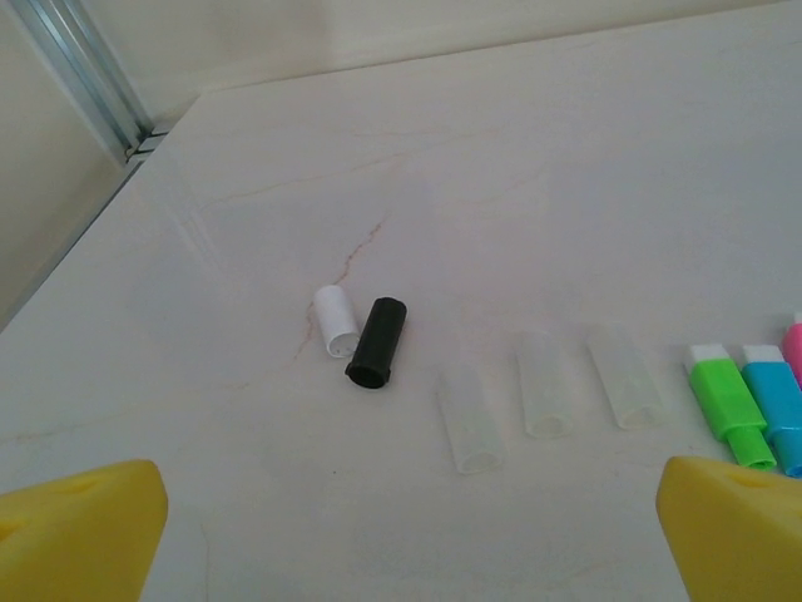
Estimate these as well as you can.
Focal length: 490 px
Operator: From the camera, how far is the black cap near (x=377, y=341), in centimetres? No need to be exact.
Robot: 19 cm
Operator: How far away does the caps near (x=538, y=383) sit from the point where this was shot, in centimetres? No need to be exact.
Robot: 18 cm
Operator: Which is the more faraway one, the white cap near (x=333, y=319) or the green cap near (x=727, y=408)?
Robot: the white cap
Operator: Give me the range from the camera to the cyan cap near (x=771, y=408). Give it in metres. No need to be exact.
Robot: 0.15 m
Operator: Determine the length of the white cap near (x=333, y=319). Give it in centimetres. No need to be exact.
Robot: 3 cm
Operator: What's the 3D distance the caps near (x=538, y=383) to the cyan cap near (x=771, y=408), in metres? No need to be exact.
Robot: 0.07 m
